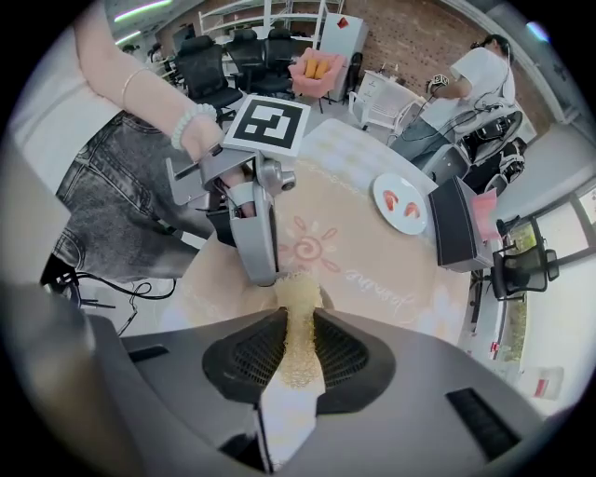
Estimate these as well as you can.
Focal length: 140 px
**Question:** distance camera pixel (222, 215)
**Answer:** 16.7 cm

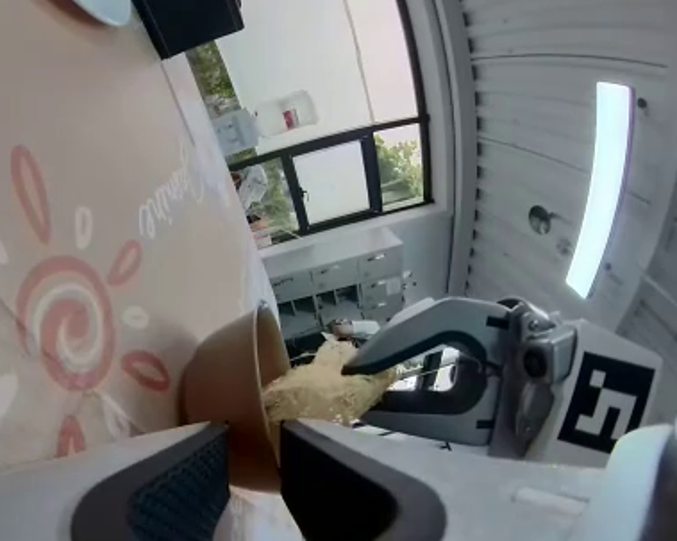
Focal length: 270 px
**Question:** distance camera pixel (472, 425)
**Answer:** 17.1 cm

